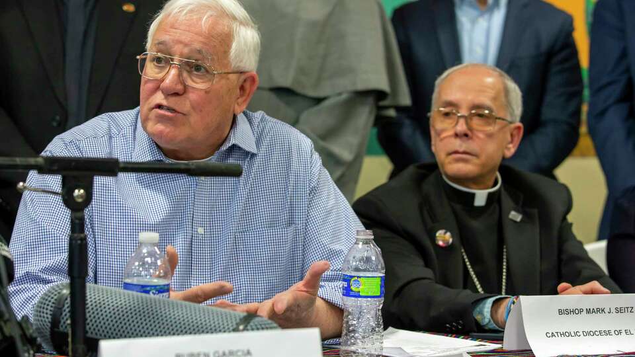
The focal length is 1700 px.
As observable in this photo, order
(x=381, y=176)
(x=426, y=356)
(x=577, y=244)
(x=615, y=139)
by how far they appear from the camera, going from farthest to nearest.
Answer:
1. (x=381, y=176)
2. (x=615, y=139)
3. (x=577, y=244)
4. (x=426, y=356)

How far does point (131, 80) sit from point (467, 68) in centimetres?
141

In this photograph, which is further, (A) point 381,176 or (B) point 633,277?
(A) point 381,176

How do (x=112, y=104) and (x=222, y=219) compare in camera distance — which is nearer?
(x=222, y=219)

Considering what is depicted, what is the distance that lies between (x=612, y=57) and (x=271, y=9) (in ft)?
6.10

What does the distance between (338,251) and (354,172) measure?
250 centimetres

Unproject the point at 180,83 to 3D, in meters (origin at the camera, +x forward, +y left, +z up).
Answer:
(5.29, 0.43, 0.29)

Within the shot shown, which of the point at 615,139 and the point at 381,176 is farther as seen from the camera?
the point at 381,176

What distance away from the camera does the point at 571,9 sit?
34.3 ft

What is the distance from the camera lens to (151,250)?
14.8 ft

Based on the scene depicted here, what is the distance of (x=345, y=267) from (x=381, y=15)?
3.47 m

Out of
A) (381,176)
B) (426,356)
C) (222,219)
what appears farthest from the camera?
(381,176)

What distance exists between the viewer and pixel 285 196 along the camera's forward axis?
5.61 metres

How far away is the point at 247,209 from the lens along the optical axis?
5492mm

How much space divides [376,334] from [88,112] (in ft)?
8.48

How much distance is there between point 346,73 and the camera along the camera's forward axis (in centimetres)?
786

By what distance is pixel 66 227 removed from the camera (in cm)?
489

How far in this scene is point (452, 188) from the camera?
23.3 feet

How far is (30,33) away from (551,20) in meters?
3.10

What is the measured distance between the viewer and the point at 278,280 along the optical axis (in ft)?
17.9

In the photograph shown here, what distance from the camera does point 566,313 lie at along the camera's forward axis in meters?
4.52

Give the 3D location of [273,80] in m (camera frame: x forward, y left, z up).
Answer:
(7.72, 0.20, 0.44)

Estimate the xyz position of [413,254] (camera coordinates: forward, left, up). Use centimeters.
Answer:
(644, -36, -29)
